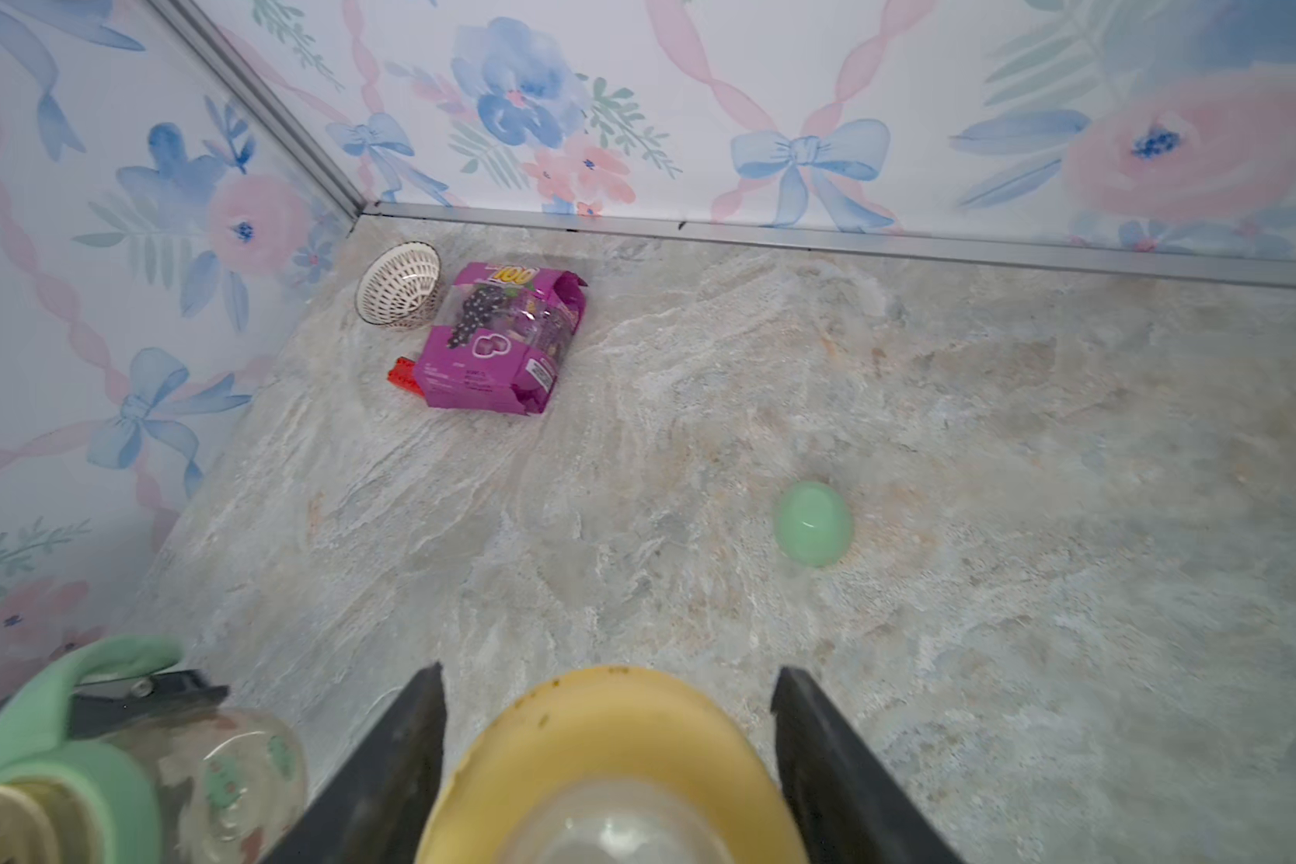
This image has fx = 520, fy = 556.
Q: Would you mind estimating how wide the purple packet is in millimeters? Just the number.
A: 144
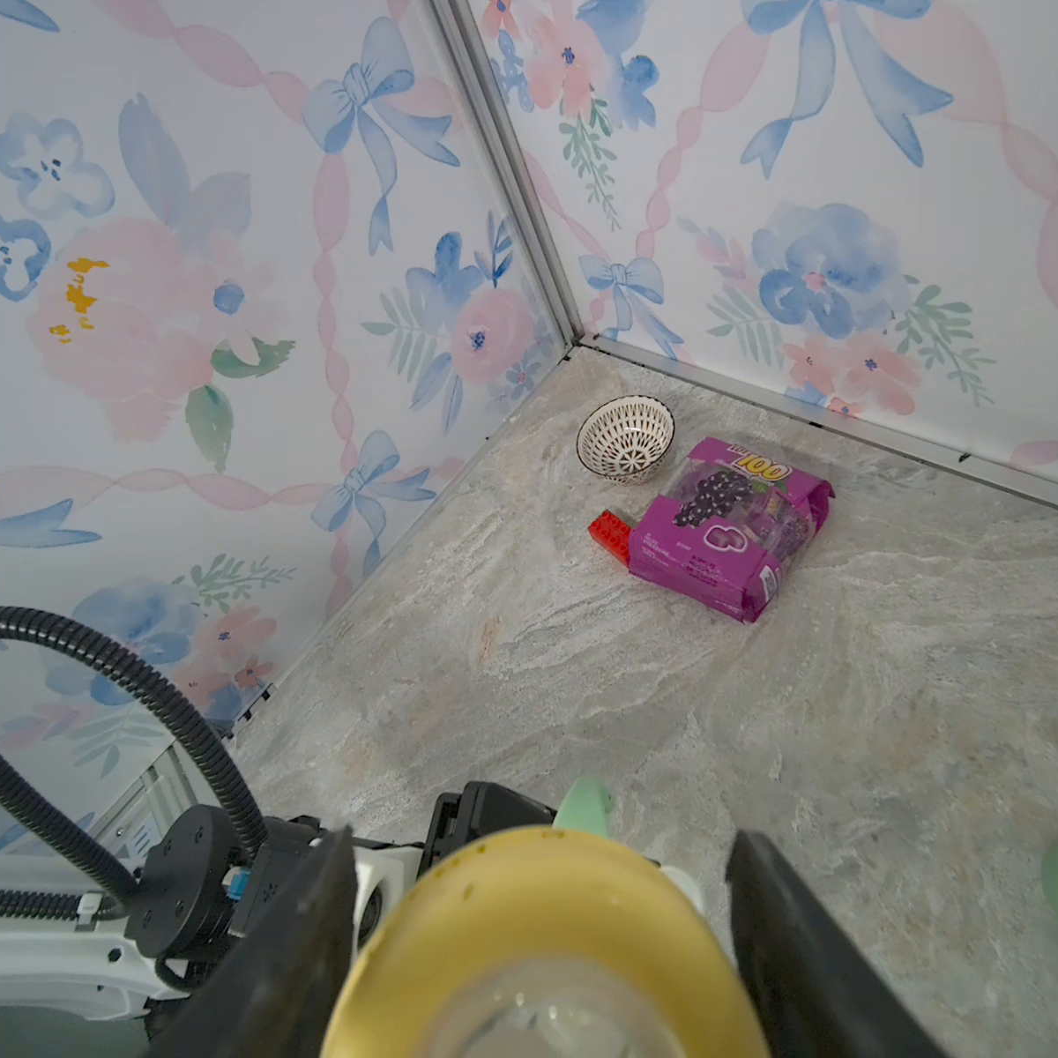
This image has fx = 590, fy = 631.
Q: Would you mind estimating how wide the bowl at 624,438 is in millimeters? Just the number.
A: 104
